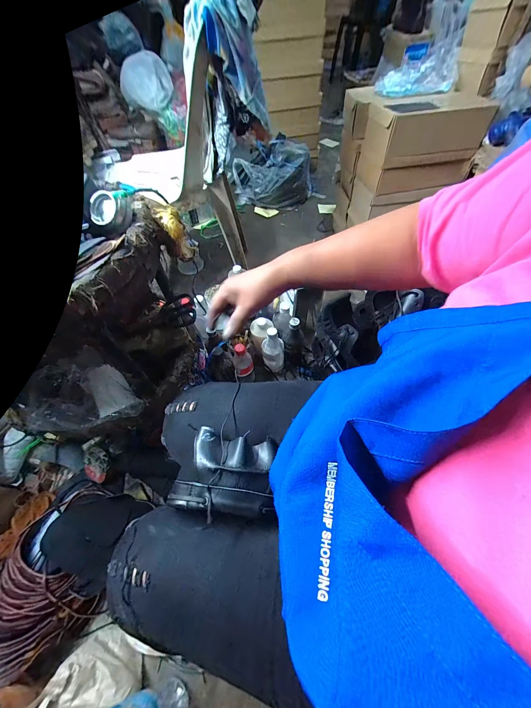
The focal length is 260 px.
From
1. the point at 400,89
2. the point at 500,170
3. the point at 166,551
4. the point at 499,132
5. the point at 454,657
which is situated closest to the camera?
the point at 454,657

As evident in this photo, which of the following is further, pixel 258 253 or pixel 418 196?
pixel 258 253

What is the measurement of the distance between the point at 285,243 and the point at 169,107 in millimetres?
848

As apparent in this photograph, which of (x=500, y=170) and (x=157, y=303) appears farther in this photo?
(x=157, y=303)

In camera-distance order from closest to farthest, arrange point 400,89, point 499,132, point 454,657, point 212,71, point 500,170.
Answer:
point 454,657
point 500,170
point 212,71
point 499,132
point 400,89

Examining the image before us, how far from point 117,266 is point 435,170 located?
3.374ft

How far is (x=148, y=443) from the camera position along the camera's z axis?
717mm

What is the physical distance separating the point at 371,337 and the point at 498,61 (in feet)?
3.065

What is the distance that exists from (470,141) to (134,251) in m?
1.044

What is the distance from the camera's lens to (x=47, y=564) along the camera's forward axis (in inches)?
21.45

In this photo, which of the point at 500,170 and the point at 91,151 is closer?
the point at 500,170

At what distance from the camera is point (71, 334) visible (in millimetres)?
334

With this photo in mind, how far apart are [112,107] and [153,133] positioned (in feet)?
0.618

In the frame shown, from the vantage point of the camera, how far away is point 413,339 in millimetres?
185

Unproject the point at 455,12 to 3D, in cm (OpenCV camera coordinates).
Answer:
(98.7, -177.0, 135.9)

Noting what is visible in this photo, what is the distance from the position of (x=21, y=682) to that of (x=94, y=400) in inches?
21.91

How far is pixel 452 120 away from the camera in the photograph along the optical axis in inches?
30.49

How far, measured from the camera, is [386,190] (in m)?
0.897

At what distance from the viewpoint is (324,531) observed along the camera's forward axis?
0.185 meters

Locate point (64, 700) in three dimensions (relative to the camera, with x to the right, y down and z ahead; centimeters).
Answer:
(-33.2, 57.0, 43.1)

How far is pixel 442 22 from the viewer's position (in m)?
1.447

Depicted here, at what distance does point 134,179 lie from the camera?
0.903 meters

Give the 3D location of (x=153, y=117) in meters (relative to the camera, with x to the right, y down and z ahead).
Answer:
(-0.565, -1.189, 1.319)
